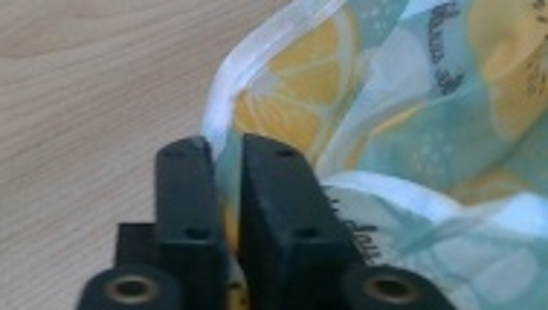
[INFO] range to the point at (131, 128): 20.2cm
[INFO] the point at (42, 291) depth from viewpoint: 17.5cm
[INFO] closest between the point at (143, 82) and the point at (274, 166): the point at (274, 166)
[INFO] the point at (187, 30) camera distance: 22.2cm
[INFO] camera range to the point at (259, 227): 9.0cm
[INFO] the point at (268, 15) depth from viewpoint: 22.9cm
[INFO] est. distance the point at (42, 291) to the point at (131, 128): 5.9cm
